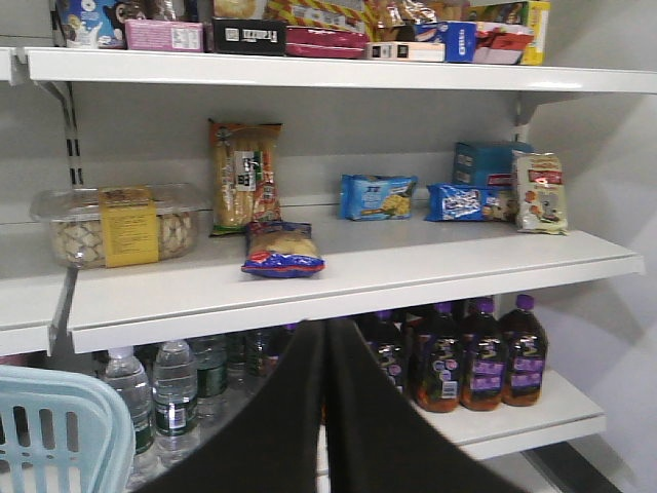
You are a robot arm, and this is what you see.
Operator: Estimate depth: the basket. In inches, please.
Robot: approximately 14.2 inches
